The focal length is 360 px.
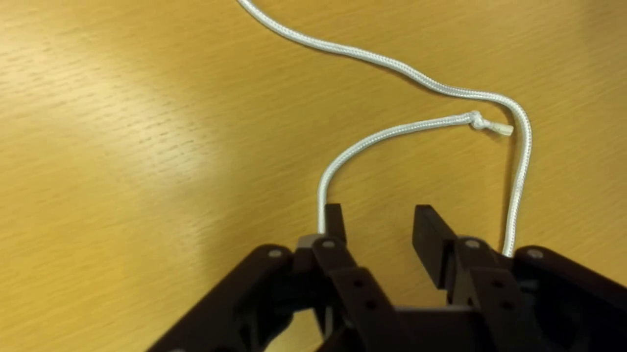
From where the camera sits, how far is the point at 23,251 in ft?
0.613

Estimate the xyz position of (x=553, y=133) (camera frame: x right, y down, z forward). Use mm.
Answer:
(179, -33, 270)

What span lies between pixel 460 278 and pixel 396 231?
0.402 feet

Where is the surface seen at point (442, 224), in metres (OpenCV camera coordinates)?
(0.051, 0.019, 0.144)

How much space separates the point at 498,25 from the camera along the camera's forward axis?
0.865ft

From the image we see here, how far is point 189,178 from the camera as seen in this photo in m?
0.208

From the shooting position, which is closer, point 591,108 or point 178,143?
point 178,143

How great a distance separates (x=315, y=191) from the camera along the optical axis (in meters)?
0.225

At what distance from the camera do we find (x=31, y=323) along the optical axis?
0.612ft

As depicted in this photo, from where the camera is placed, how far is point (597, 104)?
0.281 meters

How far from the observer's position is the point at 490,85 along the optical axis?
26.0cm

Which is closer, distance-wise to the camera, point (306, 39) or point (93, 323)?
point (93, 323)

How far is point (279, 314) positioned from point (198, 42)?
16.7 centimetres

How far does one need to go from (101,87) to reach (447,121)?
0.214 metres

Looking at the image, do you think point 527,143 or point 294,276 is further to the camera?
point 527,143

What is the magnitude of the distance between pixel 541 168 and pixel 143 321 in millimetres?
285

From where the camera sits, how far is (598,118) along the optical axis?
0.919ft

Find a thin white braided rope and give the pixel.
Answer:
(343, 49)
